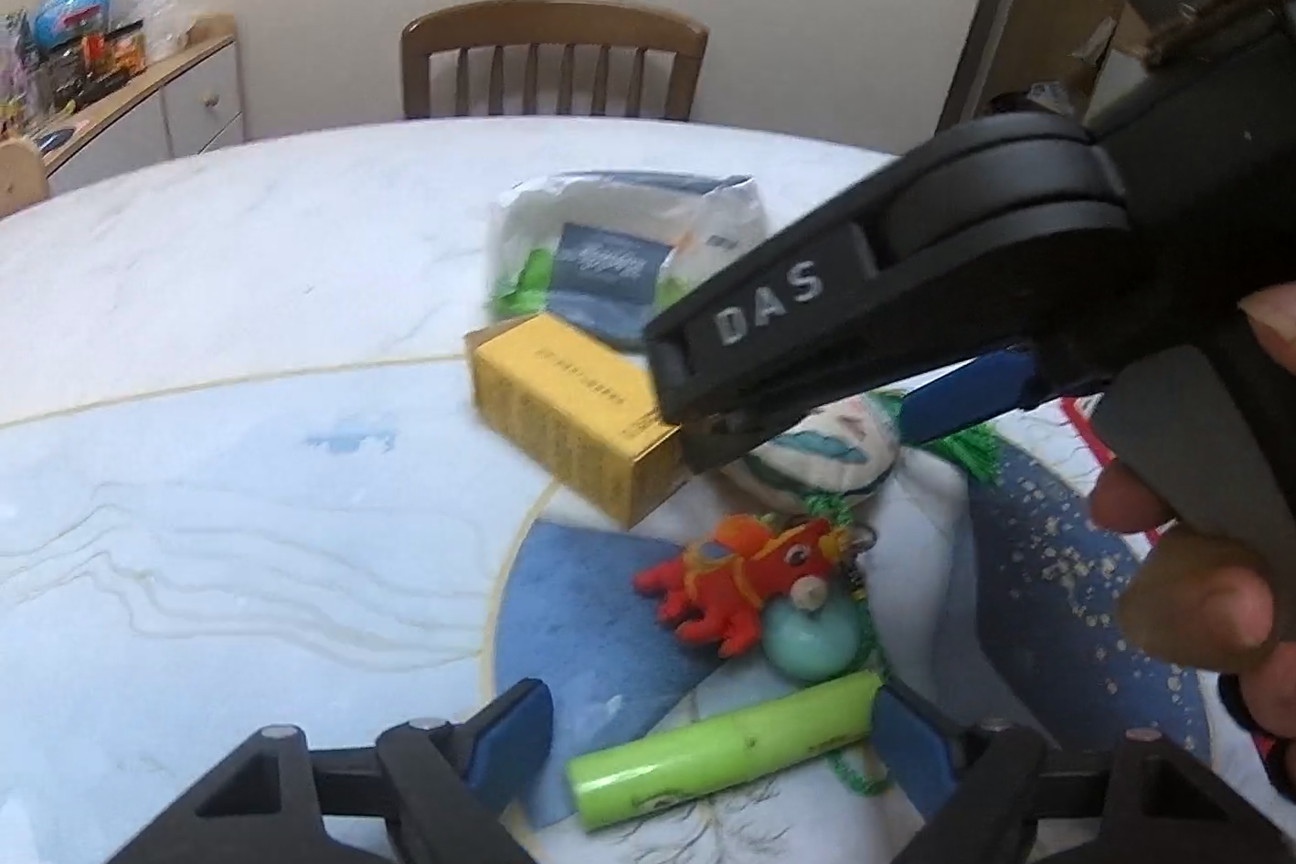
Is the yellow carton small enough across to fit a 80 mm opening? Yes.
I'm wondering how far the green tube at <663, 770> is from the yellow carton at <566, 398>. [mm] 107 mm.
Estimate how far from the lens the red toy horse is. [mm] 171 mm.
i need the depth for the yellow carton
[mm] 191 mm.
